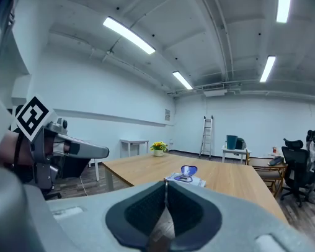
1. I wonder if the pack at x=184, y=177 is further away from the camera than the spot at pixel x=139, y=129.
no
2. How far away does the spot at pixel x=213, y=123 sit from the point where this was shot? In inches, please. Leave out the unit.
147.1
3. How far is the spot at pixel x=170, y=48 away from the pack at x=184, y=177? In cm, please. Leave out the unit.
311.9
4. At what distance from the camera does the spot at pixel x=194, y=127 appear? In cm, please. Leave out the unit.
432.2
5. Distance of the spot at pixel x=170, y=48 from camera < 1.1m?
no
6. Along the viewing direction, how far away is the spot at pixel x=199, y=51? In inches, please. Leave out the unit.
86.8
